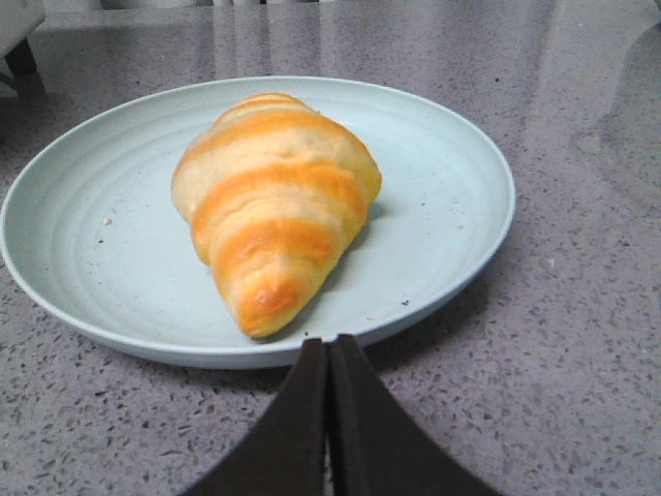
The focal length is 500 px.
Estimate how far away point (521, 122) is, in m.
0.308
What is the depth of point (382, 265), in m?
0.204
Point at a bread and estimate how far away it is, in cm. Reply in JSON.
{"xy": [274, 207], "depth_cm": 17.6}
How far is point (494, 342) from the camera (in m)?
0.175
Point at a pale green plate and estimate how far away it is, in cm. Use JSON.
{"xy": [454, 207], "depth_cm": 22.8}
